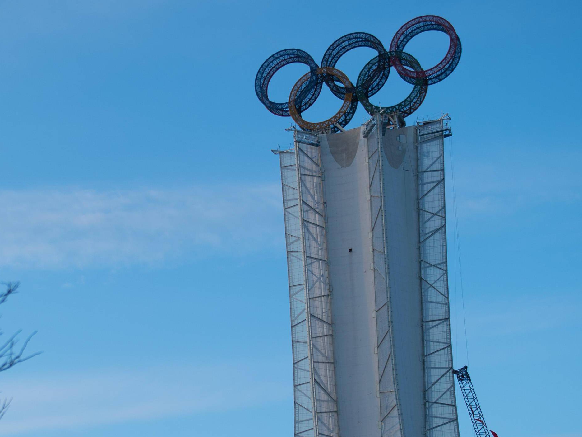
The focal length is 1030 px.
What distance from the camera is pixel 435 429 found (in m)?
49.1

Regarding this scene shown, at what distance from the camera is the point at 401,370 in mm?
49544

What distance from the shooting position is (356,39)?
58574mm

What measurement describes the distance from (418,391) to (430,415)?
1277 mm

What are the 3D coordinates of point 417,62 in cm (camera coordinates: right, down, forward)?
(661, -819, 5691)

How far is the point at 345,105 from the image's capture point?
57034mm

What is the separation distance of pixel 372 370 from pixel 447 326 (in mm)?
4296

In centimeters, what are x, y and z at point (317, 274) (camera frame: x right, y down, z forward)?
(132, 287, 5182)

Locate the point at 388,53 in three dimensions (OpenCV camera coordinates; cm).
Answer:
(518, -877, 5763)

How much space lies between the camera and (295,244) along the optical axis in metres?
52.8

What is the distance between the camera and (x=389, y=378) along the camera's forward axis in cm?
4920

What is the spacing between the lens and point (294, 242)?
5284 cm

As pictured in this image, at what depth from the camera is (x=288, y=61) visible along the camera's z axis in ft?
192

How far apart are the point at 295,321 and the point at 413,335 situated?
579 cm

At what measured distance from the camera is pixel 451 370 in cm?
5018

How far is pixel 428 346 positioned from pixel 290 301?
7.16 metres

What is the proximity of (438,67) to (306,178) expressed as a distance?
944 cm
